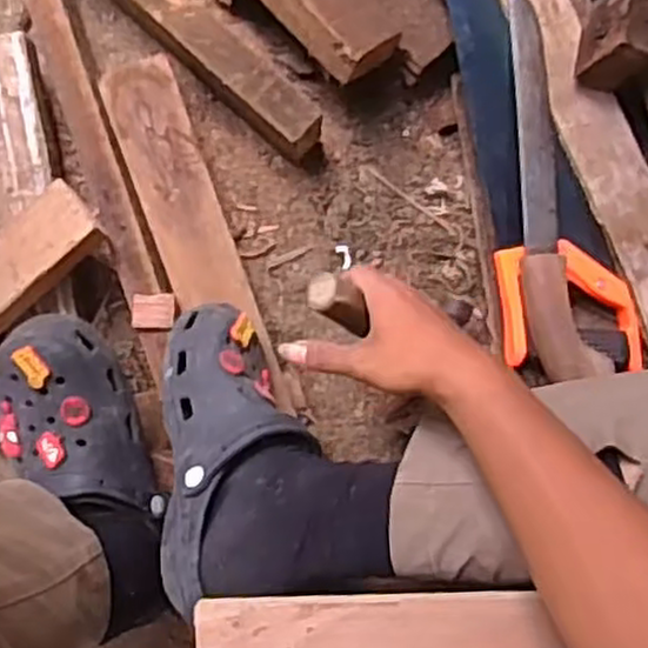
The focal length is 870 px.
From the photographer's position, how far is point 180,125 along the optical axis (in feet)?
2.49

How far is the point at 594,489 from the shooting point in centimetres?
43.2

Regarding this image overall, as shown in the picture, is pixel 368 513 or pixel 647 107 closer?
pixel 368 513

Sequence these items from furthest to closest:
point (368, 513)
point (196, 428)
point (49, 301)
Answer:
point (49, 301)
point (196, 428)
point (368, 513)

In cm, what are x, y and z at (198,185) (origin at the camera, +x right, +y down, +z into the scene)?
(-10.8, -11.7, 75.6)

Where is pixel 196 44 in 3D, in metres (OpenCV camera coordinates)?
(-0.107, -0.234, 0.750)

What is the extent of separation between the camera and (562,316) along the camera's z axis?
28.30 inches

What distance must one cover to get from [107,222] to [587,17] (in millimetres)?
448

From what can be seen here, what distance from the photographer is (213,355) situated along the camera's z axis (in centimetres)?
66.2

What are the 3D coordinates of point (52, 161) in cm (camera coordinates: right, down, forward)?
(-24.1, -14.2, 78.4)

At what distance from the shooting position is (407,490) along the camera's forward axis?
556mm

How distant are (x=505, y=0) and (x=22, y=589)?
2.013 ft

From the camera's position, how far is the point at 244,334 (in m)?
0.69

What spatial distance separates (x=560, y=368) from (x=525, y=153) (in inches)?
7.34

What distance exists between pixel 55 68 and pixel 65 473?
13.99 inches

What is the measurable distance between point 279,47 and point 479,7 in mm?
184

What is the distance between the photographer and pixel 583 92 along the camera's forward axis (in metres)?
0.76

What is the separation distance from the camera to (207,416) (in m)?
0.63

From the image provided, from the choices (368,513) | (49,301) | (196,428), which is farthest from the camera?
(49,301)

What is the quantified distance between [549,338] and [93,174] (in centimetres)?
41.3

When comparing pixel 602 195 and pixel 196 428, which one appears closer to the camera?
pixel 196 428

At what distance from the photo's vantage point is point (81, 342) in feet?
2.13
